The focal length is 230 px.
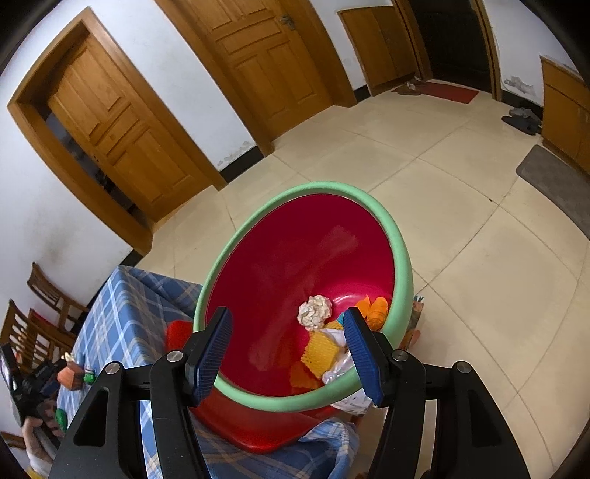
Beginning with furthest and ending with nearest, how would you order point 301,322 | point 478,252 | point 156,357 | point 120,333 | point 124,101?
point 124,101, point 478,252, point 301,322, point 120,333, point 156,357

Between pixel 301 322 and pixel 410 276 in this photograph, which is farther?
pixel 301 322

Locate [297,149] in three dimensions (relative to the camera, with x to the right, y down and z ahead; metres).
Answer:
(0.054, -0.738, 1.519)

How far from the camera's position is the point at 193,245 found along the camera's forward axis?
54.21 inches

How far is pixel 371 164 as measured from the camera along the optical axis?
3.558 feet

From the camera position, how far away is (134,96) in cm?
107.0

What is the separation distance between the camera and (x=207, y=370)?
75 millimetres

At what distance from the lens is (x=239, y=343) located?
284 mm

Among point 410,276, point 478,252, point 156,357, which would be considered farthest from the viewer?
point 478,252

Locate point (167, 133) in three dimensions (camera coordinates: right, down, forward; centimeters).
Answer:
(-93.0, -89.8, 137.8)

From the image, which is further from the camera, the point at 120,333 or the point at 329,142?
the point at 329,142

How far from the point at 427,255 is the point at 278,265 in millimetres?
598

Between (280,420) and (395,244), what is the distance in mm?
264

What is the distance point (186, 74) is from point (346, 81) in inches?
50.01

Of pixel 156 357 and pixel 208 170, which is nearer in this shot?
pixel 156 357

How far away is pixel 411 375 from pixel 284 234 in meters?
0.275

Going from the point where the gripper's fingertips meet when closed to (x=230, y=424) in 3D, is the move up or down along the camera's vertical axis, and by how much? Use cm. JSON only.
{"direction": "down", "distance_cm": 16.3}

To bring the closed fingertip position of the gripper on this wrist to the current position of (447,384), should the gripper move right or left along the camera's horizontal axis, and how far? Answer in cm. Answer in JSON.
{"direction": "right", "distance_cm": 5.7}

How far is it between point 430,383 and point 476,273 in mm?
751

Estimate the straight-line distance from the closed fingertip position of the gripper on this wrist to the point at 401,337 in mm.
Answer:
91

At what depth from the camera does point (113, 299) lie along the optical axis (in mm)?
347

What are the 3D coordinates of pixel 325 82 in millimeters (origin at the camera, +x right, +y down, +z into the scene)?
(323, -1528, 1615)

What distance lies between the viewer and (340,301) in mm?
426

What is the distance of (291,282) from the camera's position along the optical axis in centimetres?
38.9

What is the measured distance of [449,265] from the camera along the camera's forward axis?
62.7cm

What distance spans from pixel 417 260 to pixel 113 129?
218.1 cm

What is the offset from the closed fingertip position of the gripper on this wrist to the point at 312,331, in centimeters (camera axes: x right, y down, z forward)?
(4.0, 11.1, 27.4)
